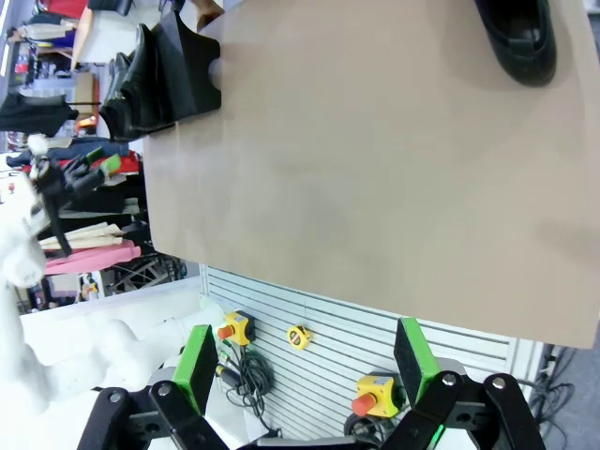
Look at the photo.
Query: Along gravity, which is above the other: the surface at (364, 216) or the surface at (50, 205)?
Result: The surface at (50, 205)
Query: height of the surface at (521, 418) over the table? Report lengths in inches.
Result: 12.4 inches
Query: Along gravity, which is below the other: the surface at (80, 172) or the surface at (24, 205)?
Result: The surface at (80, 172)
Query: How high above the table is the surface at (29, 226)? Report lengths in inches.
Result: 16.4 inches
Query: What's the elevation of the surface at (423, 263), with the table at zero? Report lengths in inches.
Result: 0.0 inches
